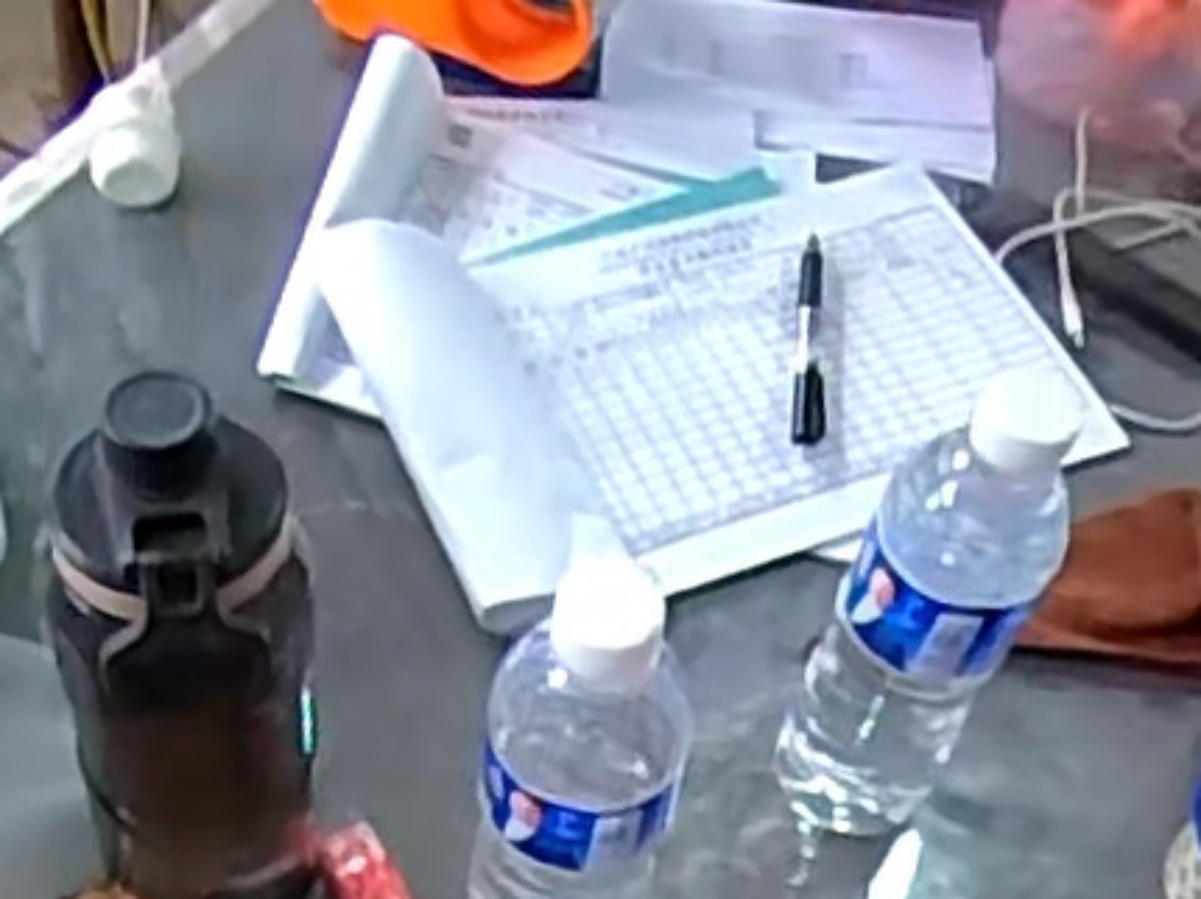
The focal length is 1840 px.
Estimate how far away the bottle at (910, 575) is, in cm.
66.4
